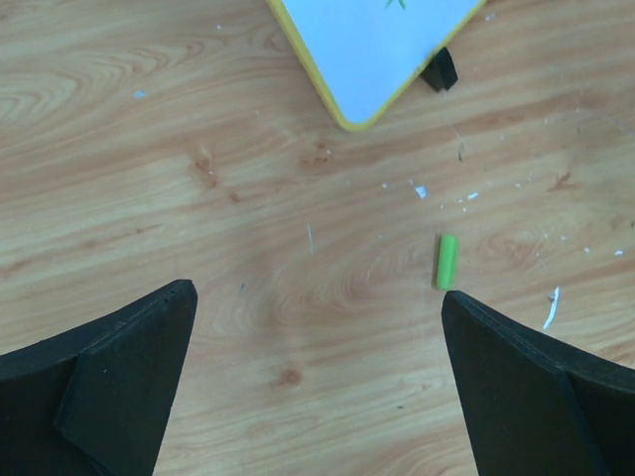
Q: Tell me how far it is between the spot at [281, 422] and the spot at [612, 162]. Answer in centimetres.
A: It's about 33.3 centimetres.
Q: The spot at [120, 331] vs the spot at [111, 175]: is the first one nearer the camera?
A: Yes.
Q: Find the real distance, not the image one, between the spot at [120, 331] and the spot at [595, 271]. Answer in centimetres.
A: I'd say 35.5 centimetres.
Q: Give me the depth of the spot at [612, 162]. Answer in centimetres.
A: Its depth is about 34.3 centimetres.
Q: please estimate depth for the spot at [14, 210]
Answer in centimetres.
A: Estimated at 32.2 centimetres.
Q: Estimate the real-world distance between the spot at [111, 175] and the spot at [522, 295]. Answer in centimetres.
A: The distance is about 33.0 centimetres.
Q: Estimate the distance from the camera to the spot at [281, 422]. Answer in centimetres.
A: 31.3 centimetres, roughly.
